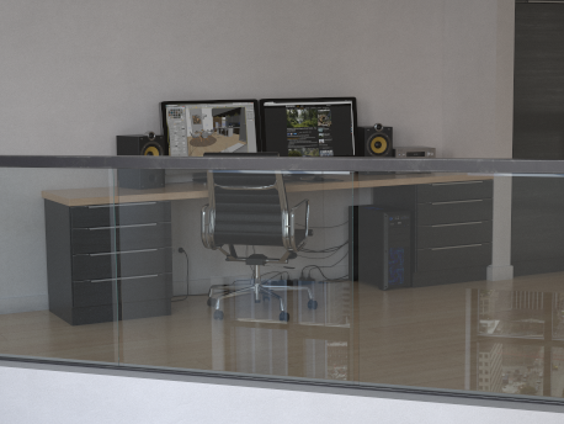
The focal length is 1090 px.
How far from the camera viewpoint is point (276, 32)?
736 centimetres

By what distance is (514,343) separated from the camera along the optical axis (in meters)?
4.07

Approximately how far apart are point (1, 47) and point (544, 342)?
154 inches

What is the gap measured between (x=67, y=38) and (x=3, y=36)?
0.40 meters

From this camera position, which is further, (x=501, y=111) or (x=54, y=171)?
(x=501, y=111)

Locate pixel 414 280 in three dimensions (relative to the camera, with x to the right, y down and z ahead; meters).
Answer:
(0.50, 0.26, 4.15)

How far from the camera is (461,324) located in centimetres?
412

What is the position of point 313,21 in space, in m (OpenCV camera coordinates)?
(0.21, -1.30, 7.48)

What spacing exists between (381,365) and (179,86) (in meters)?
3.34

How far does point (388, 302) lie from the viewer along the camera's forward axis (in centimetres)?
419

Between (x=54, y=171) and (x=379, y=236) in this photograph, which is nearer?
(x=379, y=236)

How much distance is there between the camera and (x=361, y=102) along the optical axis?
773 cm

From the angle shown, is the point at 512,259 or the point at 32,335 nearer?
the point at 512,259

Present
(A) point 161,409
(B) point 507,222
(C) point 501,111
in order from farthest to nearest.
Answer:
(C) point 501,111 → (A) point 161,409 → (B) point 507,222

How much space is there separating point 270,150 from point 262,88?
44 centimetres

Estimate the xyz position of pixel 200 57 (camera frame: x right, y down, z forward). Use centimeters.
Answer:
(-54, -101, 712)

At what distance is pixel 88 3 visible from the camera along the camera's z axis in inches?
265

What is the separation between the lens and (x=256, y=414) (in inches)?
169

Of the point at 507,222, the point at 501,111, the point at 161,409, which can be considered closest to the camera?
the point at 507,222

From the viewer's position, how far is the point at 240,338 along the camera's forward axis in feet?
14.4

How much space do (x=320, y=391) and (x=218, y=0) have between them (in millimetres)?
3619

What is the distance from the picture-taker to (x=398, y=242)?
13.6 ft

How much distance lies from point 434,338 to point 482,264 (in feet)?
1.11
